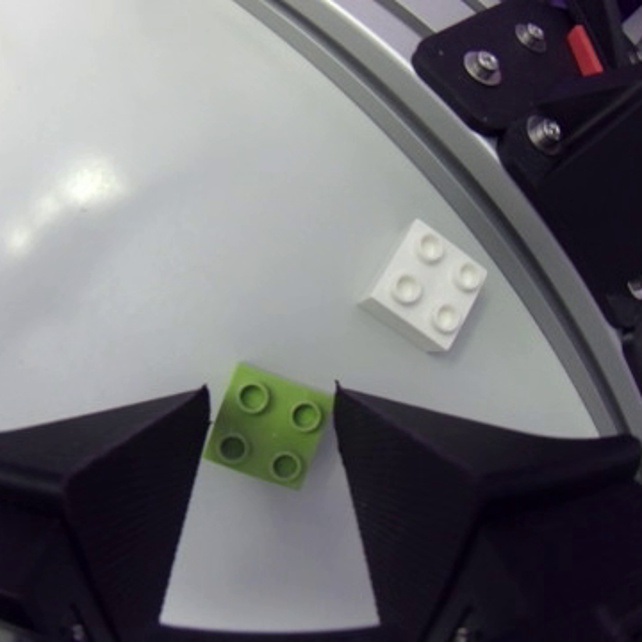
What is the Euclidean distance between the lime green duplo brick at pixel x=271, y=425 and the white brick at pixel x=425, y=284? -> 65 mm.
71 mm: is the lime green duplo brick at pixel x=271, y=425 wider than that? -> No.
